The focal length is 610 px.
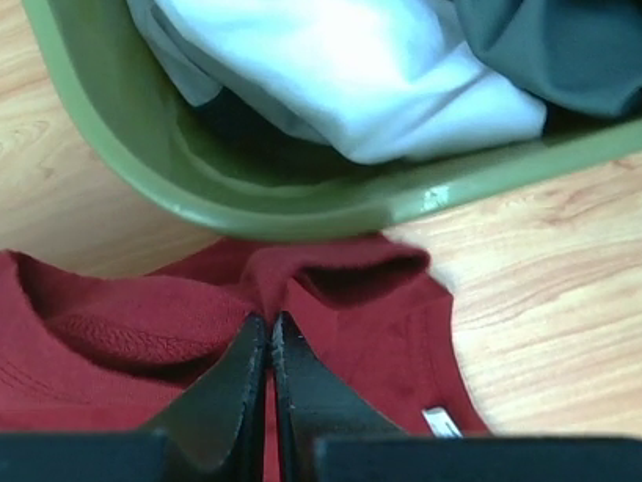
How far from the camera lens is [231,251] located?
334mm

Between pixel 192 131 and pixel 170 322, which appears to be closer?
pixel 170 322

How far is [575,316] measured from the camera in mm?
345

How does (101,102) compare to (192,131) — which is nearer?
(101,102)

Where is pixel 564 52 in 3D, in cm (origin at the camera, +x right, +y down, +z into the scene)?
(6.9, -5.3, 17.7)

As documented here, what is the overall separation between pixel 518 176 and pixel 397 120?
0.167ft

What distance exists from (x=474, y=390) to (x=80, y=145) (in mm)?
267

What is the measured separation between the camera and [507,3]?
18.7 cm

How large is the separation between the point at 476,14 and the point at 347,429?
14.8 cm

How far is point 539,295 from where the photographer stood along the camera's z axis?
1.130 ft

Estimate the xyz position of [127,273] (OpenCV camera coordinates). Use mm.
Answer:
(-114, 20, 352)

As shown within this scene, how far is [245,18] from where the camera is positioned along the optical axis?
0.643ft

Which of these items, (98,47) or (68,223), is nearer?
(98,47)

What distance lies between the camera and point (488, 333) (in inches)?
13.73

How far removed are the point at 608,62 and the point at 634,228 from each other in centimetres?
18.7

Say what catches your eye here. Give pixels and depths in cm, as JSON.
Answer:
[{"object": "olive-green bin", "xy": [96, 138], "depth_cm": 17.3}]

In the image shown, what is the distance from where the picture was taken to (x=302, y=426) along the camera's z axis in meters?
0.08

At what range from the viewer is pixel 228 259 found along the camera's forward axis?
13.12 inches
